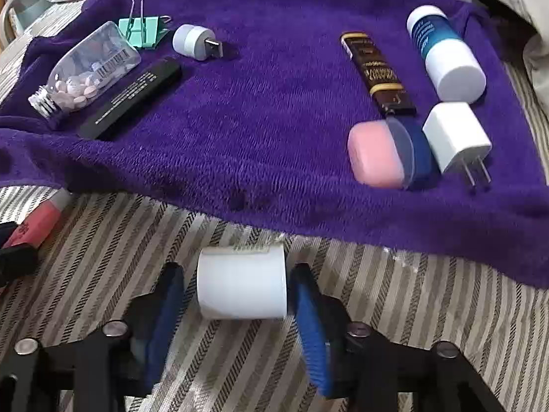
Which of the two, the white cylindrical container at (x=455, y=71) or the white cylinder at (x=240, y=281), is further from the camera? white cylindrical container
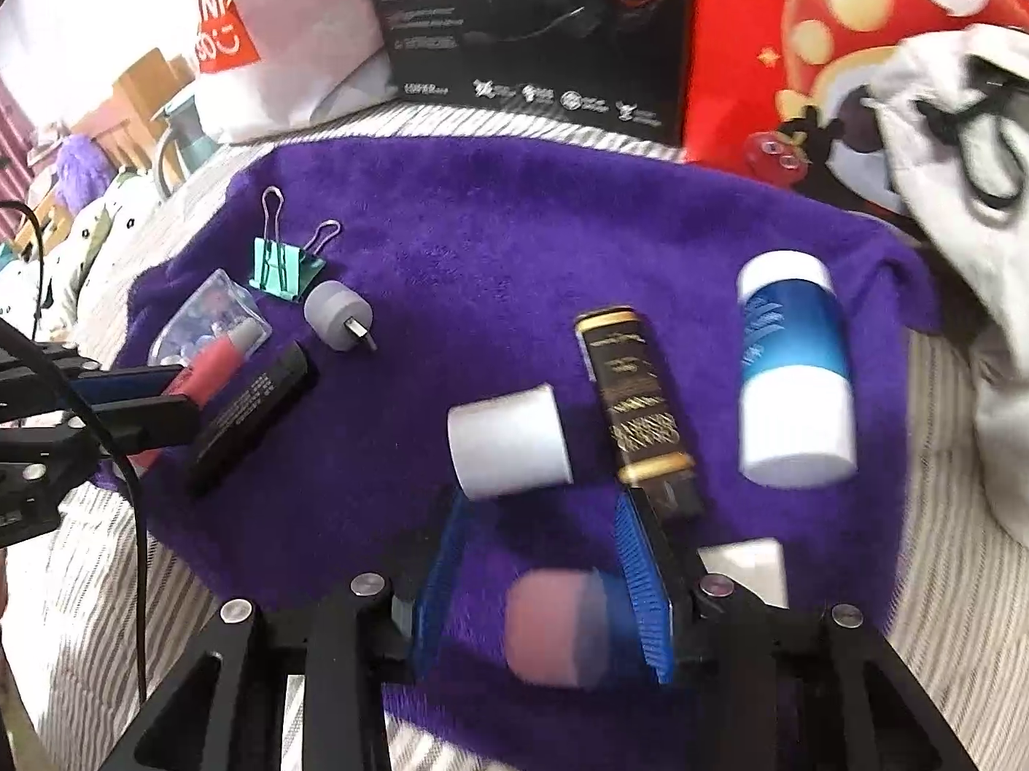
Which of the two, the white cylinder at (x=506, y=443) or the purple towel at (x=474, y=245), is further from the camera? purple towel
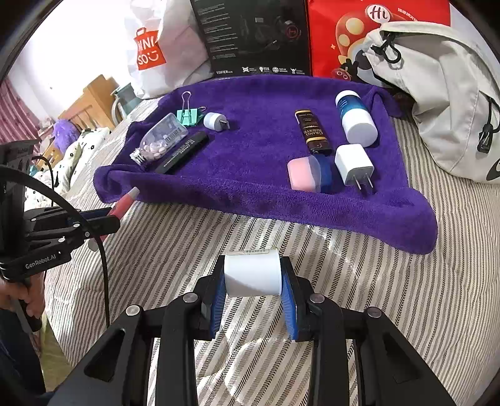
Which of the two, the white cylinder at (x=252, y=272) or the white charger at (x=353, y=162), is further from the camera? white charger
